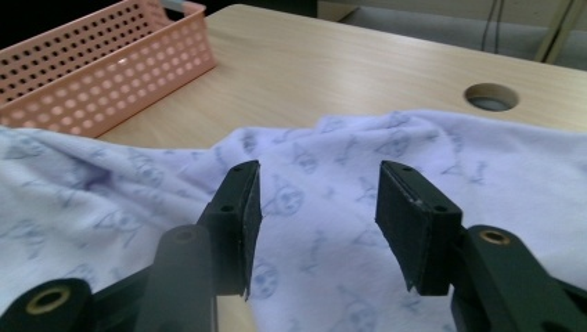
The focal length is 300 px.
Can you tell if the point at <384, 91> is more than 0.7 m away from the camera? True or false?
False

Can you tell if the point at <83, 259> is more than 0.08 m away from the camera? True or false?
True

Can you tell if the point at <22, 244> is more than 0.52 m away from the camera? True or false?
False

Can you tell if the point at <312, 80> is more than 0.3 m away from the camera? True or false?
True

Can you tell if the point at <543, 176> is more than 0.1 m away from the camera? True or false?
True

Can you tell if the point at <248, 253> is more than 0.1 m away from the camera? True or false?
False

